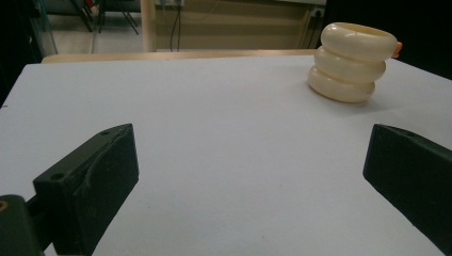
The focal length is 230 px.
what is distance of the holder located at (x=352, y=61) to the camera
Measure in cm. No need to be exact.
Depth: 32 centimeters.
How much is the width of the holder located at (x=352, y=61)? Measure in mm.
It's about 100 millimeters across.
